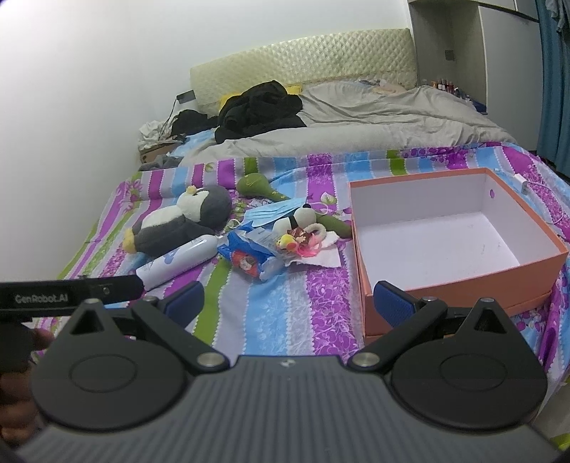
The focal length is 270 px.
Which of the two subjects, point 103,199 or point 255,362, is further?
point 103,199

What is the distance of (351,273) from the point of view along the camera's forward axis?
1.560ft

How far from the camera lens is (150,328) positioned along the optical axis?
0.072 metres

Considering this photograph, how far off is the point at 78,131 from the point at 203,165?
42.08 inches

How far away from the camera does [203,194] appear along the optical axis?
27.31 inches

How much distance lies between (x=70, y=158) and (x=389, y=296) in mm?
1727

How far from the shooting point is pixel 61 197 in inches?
42.22

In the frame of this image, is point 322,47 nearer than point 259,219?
No

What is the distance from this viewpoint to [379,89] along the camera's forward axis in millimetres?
1227

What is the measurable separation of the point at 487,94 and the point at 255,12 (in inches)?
75.83

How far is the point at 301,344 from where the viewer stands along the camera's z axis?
38.5cm

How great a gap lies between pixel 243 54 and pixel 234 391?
2262mm

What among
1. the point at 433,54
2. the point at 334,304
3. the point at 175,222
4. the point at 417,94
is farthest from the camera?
the point at 433,54

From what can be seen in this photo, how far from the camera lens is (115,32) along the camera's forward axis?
4.432 ft

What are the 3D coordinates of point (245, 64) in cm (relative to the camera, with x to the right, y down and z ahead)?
(-34.7, -126.3, 184.5)

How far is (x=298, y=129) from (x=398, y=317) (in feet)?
3.252

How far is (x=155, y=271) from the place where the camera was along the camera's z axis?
1.829 feet

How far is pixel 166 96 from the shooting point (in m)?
2.050

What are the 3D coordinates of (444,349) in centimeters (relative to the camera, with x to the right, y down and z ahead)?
(4.4, 3.6, 5.9)

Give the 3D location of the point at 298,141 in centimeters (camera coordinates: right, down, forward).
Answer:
(3.4, -28.6, 90.7)

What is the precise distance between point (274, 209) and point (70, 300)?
0.595 m

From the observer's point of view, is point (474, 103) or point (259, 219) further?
point (474, 103)

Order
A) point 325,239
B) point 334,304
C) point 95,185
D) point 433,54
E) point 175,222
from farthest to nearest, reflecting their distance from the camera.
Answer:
point 433,54 > point 95,185 > point 175,222 > point 325,239 > point 334,304
